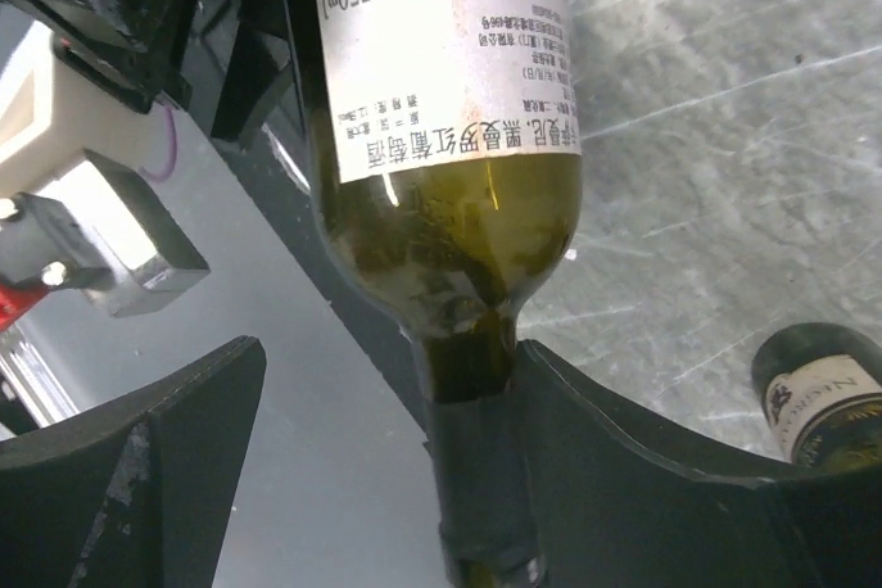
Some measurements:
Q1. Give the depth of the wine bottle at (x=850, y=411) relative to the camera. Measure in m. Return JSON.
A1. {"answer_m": 0.251}

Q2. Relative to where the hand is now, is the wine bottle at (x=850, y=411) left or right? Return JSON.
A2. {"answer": "right"}

